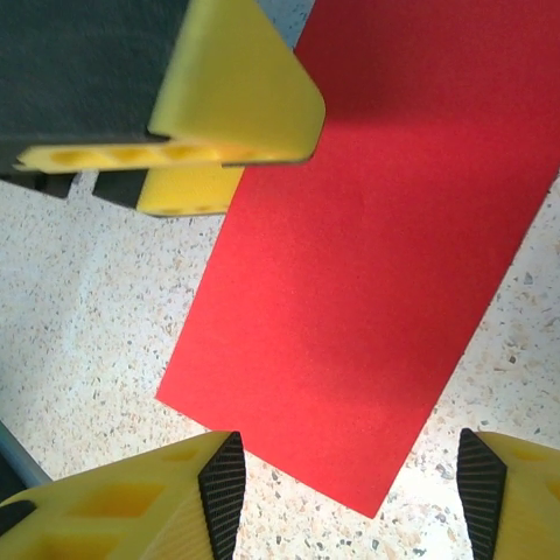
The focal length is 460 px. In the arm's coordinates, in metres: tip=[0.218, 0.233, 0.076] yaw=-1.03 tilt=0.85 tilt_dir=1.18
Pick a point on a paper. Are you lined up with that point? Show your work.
Paper: pixel (401, 233)
Spot straight below the gripper: (469, 421)
Error right in the image ~ -0.020 m
Error up in the image ~ 0.067 m
Image right, in the arm's axes = (cos(yaw), sin(yaw)) = (cos(-1.03), sin(-1.03)) = (0.515, -0.857)
Image up, in the arm's axes = (-sin(yaw), cos(yaw)) = (0.857, 0.515)
Move = error right * image right + error up * image up = -0.020 * (0.515, -0.857) + 0.067 * (0.857, 0.515) = (0.047, 0.052) m
Goal = tip + move = (0.218, 0.233) + (0.047, 0.052) = (0.265, 0.285) m
Length of the move = sqrt(0.047**2 + 0.052**2) = 0.070 m
Lined up (within 0.02 m)? 0.070 >= 0.02, so no
